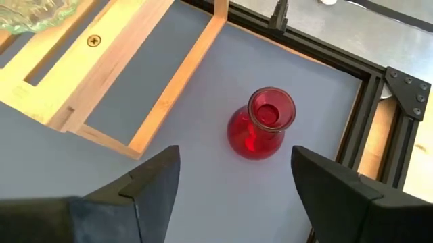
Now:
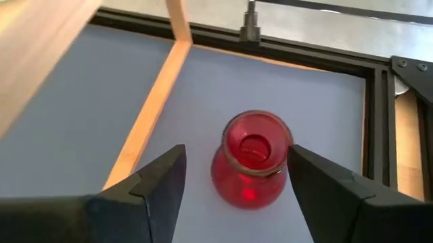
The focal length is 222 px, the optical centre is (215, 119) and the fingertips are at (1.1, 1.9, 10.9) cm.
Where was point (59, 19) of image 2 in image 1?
[156, 7]
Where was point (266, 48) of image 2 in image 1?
[288, 39]
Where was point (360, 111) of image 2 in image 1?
[350, 106]
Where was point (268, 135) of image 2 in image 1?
[279, 107]
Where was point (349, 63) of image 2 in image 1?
[352, 64]
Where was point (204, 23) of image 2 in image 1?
[241, 4]
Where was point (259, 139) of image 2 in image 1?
[272, 108]
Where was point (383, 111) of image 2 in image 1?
[367, 109]
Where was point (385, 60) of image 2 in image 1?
[381, 68]
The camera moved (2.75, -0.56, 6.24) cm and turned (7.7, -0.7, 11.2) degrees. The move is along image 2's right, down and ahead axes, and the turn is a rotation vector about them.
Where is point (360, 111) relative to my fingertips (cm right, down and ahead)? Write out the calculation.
In image 1: (350, 106)
Lens distortion: small
Without the rotation = (350, 106) rotated by (-7.7, 0.7, -11.2) degrees = (351, 109)
Parallax in x = 351 − 360 = -9 px, too small to triangulate
Depth by eye ≈ 24.5 cm
Right of the camera ≈ 16.2 cm
Down from the camera ≈ -0.9 cm
From the fingertips = (right, down, depth) − fingertips = (16.2, -0.9, 24.5) − (1.1, 1.9, 10.9) = (15.1, -2.8, 13.6) cm
If I closed now, would that point be between the fingertips? no
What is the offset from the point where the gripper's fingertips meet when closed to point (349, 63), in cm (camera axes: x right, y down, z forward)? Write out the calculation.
In image 1: (352, 64)
Lens distortion: small
Without the rotation = (352, 64) rotated by (-7.7, 0.7, -11.2) degrees = (341, 69)
Parallax in x = 341 − 349 = -8 px, too small to triangulate
Depth by eye ≈ 25.7 cm
Right of the camera = (x − centre x) × depth ÷ focal length = (349 − 215) × 25.7 ÷ 222 = 15.5 cm
Down from the camera = (y − centre y) × depth ÷ focal length = (63 − 119) × 25.7 ÷ 222 = -6.5 cm
From the fingertips = (right, down, depth) − fingertips = (15.5, -6.5, 25.7) − (1.1, 1.9, 10.9) = (14.4, -8.4, 14.8) cm
If I closed now, would that point be between the fingertips? no
